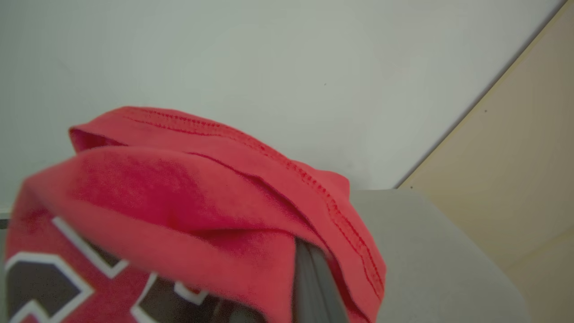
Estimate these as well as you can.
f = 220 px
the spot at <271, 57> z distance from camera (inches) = 15.6
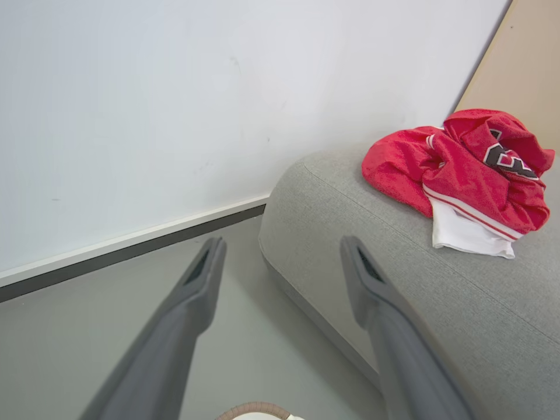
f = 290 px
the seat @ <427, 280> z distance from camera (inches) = 14.9
